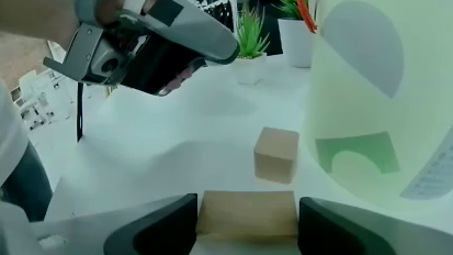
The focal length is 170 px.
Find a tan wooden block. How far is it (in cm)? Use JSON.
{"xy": [278, 146], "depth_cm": 11.6}
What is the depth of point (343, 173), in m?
0.109
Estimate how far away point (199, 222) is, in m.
0.092
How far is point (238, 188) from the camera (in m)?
0.123
